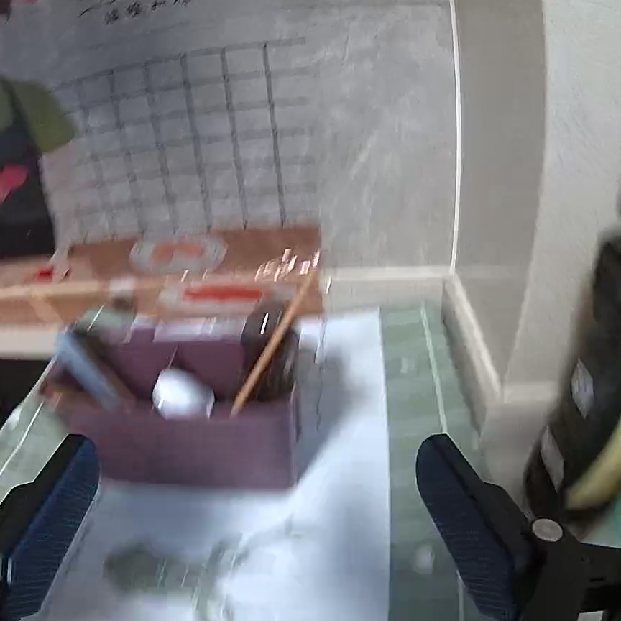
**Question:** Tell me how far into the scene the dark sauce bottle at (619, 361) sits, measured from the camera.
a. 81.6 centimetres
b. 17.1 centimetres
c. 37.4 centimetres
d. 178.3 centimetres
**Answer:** b. 17.1 centimetres

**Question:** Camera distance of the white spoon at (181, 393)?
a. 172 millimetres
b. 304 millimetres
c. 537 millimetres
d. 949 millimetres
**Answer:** b. 304 millimetres

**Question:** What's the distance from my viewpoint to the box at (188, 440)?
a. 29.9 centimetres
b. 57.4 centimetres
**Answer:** a. 29.9 centimetres

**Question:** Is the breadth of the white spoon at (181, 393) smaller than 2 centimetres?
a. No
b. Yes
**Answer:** a. No

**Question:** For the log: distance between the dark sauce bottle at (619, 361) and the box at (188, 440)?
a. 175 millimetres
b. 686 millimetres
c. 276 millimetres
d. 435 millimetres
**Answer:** c. 276 millimetres

